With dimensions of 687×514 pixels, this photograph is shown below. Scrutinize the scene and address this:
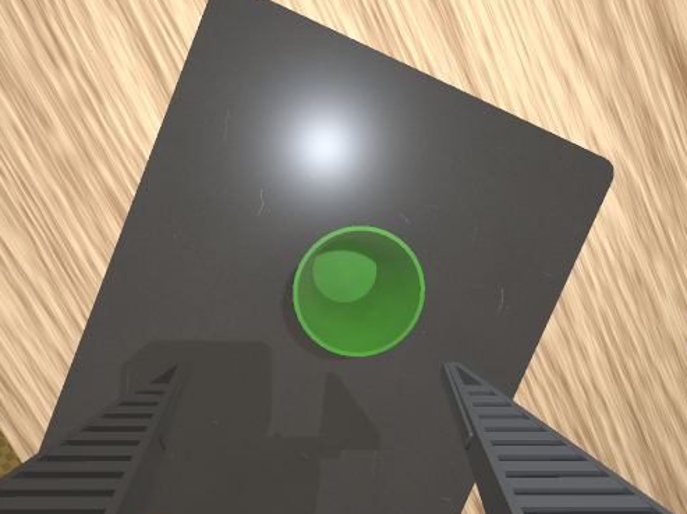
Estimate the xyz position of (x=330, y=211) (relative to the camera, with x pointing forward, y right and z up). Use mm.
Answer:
(328, -12, 42)

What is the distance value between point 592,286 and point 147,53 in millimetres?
456

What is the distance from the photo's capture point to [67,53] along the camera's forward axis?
0.283 metres

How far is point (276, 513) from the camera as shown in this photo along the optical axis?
0.364m

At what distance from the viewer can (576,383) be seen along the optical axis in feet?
1.261

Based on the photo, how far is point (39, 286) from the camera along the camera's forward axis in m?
0.307

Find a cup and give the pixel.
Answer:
(358, 291)

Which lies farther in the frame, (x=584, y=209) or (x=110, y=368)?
(x=584, y=209)

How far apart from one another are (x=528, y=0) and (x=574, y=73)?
0.252 feet

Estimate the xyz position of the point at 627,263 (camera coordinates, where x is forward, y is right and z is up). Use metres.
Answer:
(0.372, 0.274, -0.005)

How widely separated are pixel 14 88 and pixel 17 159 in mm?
57

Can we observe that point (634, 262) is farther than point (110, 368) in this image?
Yes

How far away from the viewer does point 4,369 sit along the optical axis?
1.028ft

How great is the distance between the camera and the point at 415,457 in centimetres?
37.4

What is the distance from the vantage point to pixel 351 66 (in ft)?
1.024

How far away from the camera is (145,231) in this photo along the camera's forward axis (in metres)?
0.311

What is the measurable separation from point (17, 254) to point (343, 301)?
0.281 meters
